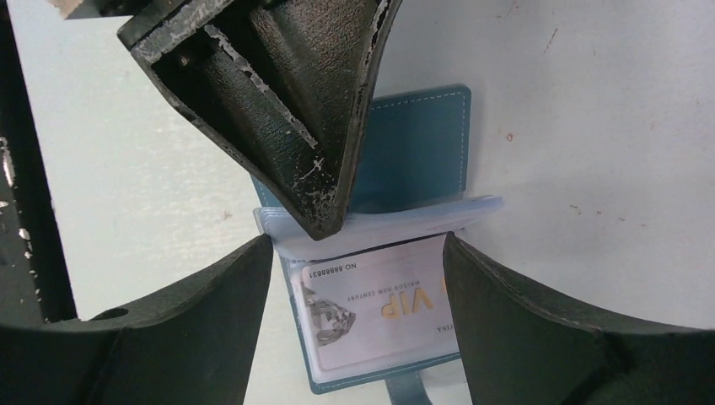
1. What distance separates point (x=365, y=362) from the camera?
roughly 19.0 cm
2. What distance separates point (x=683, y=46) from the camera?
roughly 20.7 cm
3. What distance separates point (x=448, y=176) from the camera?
roughly 17.3 cm
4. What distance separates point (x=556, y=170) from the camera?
roughly 20.8 cm
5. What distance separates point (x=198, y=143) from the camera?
roughly 19.1 cm
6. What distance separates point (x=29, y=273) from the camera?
roughly 18.8 cm
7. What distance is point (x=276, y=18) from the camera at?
roughly 9.6 cm
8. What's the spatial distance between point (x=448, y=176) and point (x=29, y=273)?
roughly 22.1 cm
